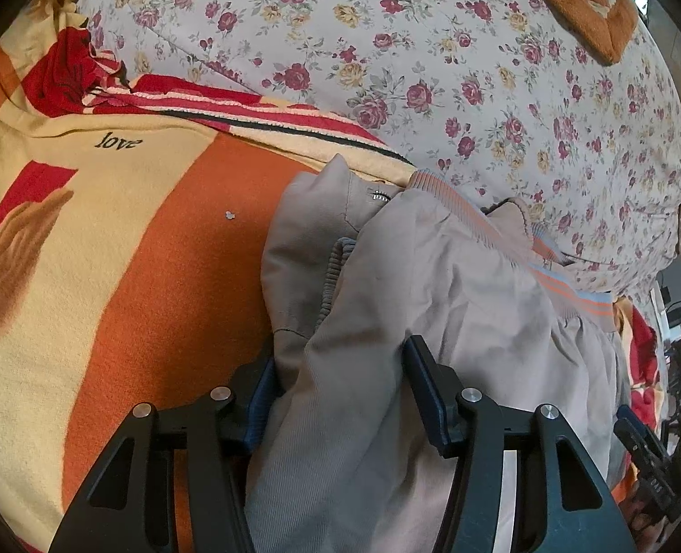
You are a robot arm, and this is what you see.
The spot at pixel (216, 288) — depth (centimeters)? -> 12.2 cm.
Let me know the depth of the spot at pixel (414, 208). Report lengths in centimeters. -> 14.3 cm.
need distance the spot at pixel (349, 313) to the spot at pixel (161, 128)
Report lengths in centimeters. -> 20.5 cm.
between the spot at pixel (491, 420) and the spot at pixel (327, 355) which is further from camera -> The spot at pixel (327, 355).
